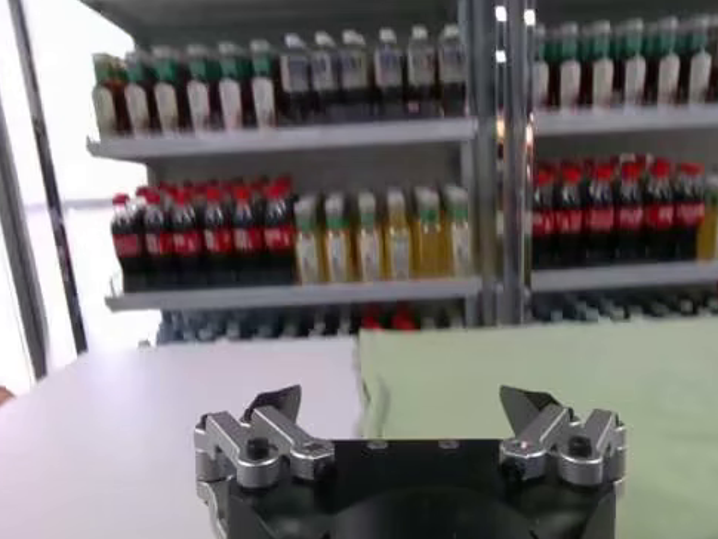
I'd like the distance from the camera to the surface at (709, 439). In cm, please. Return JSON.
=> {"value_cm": 32.5}
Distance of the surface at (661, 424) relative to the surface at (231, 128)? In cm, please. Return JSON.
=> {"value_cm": 71.9}
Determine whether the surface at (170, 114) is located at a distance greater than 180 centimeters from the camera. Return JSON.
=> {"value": false}
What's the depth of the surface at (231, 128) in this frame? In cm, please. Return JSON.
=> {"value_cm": 81.0}
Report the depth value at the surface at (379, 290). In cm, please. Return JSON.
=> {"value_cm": 80.6}
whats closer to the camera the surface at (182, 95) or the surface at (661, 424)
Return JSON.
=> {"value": "surface at (661, 424)"}
